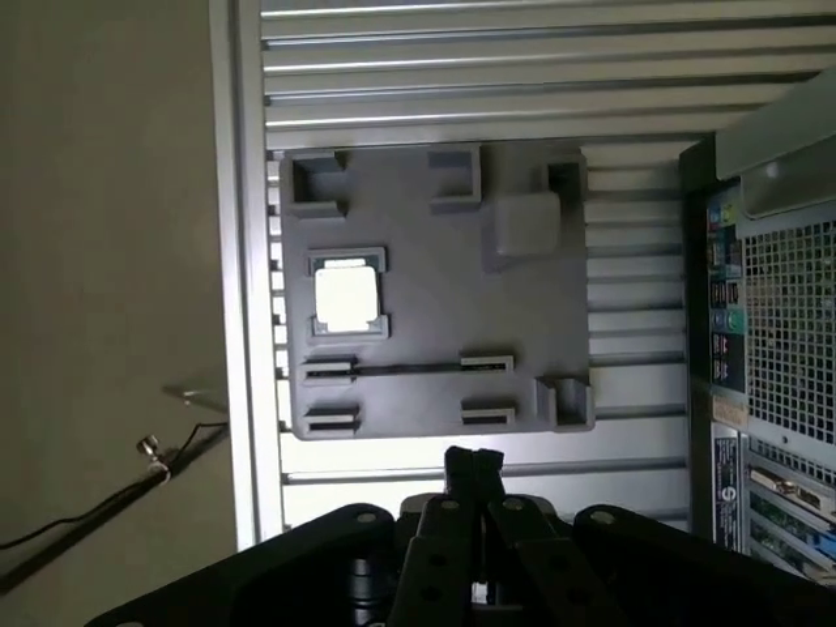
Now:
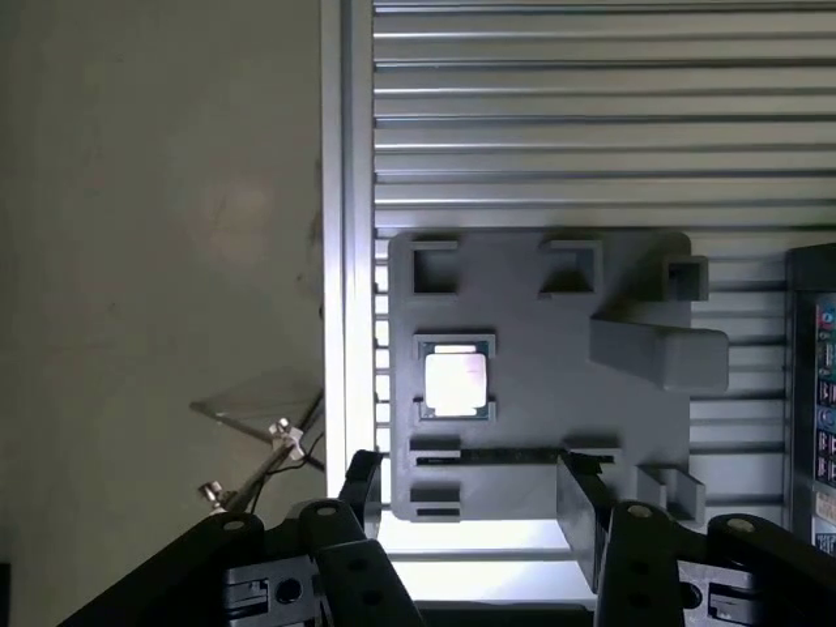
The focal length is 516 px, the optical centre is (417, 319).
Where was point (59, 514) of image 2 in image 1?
[33, 502]
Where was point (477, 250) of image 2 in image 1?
[366, 166]
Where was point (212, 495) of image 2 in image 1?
[149, 450]
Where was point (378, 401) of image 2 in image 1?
[276, 324]
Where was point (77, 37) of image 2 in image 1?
[34, 24]
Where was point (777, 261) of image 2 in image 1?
[671, 169]
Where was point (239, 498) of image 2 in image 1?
[179, 453]
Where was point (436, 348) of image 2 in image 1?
[326, 262]
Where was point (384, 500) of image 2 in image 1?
[287, 423]
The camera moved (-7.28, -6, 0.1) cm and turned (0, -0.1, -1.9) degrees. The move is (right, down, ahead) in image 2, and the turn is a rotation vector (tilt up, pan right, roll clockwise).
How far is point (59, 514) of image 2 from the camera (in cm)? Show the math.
In image 1: (33, 502)
Lens distortion: small
Corrected for the turn = (33, 502) rotated by (0, 0.1, 1.9) degrees = (29, 489)
Shift in x = 29 - 59 = -30 px
Pixels from centre = 29 - 417 = -388 px
Depth = (focal length * move right - pixels from centre * move ahead) / shift = (516 * (-7.28) - (-388) * 0.1) / (-30) = (-3756.48 - (-38.8)) / (-30) = -3717.68 / (-30) = 123.9 cm
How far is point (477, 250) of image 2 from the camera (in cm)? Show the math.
In image 1: (366, 166)
Lens distortion: small
Corrected for the turn = (366, 166) rotated by (0, 0.1, 1.9) degrees = (372, 164)
Shift in x = 372 - 477 = -105 px
Pixels from centre = 372 - 417 = -45 px
Depth = (focal length * move right - pixels from centre * move ahead) / shift = (516 * (-7.28) - (-45) * 0.1) / (-105) = (-3756.48 - (-4.5)) / (-105) = -3751.98 / (-105) = 35.7 cm
